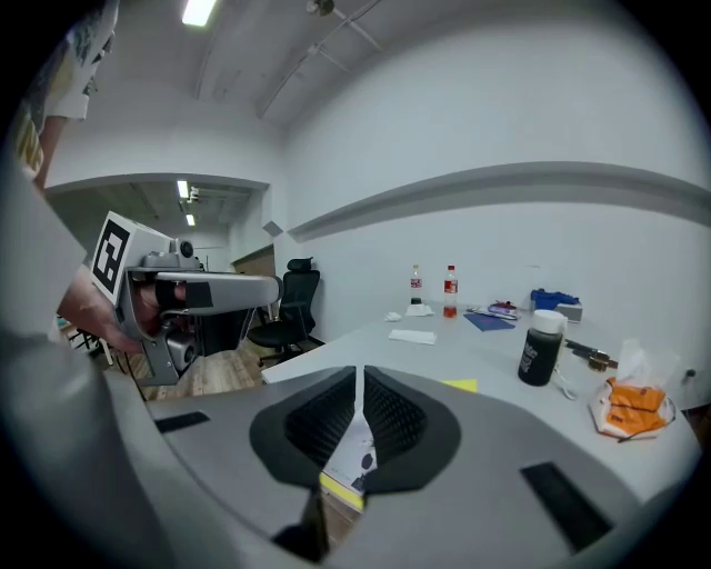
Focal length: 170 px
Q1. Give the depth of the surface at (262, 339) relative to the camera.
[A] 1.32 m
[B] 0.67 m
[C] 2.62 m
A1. [A]

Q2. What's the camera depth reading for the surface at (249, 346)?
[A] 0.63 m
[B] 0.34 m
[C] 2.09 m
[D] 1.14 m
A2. [C]

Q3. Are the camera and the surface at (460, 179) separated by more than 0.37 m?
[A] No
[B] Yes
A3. [B]

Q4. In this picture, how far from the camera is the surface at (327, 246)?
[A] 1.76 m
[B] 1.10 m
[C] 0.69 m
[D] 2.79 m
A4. [A]

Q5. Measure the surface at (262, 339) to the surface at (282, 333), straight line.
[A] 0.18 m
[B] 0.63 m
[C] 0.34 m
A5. [A]

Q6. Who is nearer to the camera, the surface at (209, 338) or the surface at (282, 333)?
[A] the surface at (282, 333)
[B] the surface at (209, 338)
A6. [B]

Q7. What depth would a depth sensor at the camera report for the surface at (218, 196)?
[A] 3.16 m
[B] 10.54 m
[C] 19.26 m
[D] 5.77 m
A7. [A]

